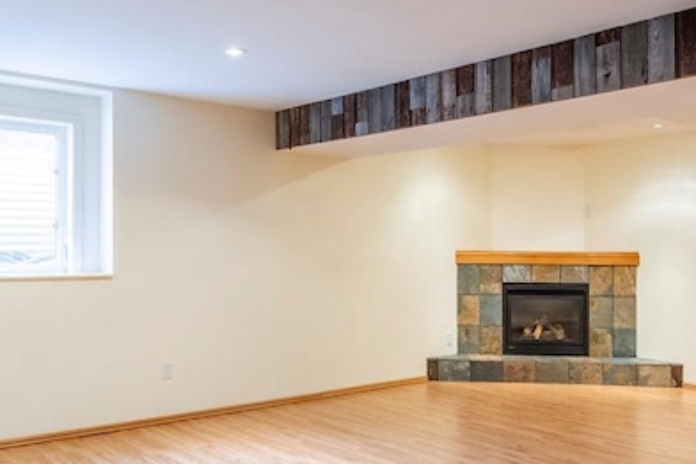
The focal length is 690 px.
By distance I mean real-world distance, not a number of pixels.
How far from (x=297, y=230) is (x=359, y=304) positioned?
3.27 feet

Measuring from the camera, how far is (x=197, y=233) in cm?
540

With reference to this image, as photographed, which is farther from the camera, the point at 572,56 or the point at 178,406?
the point at 178,406

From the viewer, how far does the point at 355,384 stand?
6.38m

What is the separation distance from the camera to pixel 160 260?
518 centimetres

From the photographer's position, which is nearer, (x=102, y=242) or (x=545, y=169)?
(x=102, y=242)

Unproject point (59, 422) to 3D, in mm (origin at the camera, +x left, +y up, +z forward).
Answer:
(2005, -1318, 4612)

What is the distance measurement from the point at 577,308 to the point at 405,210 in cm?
213

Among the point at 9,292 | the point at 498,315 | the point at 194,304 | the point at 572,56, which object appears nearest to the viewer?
the point at 572,56

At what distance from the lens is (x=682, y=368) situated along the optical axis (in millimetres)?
6613

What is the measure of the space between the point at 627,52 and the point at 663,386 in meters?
4.18

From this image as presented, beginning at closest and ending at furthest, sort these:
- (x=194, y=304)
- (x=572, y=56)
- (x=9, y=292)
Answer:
(x=572, y=56) < (x=9, y=292) < (x=194, y=304)

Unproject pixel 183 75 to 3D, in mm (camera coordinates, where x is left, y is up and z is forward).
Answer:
(1090, 1028, 4594)

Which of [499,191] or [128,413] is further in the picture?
[499,191]

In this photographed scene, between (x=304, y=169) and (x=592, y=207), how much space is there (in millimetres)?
3338

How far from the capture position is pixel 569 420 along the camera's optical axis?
527 cm

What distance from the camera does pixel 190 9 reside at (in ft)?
10.9

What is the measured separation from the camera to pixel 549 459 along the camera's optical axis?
13.8 ft

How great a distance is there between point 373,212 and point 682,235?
118 inches

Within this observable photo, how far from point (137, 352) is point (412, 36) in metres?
3.00

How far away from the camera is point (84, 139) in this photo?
5031 millimetres

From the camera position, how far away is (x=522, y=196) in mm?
7633

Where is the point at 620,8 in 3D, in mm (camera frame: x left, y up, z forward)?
(-1259, 1029, 3312)
